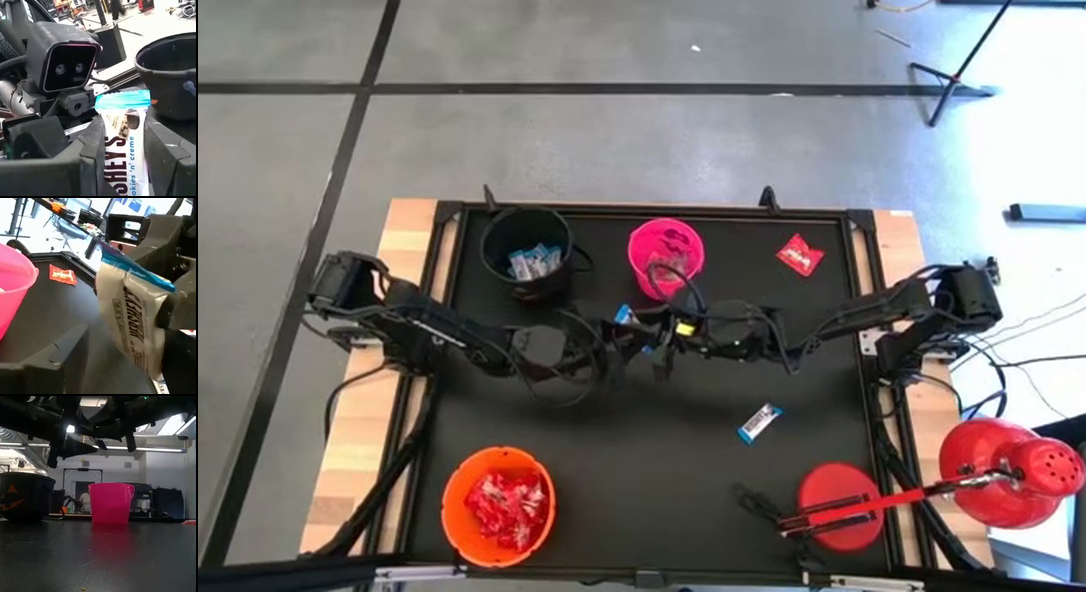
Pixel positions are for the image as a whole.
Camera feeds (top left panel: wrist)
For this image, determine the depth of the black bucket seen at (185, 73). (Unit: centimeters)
27.3 cm
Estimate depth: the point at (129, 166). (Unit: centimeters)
9.7 cm
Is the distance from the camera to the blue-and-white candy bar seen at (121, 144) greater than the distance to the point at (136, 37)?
Nope
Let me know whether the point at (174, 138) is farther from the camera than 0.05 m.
Yep
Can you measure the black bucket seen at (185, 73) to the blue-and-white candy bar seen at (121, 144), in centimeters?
22.5 cm
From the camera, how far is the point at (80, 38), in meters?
0.132 m
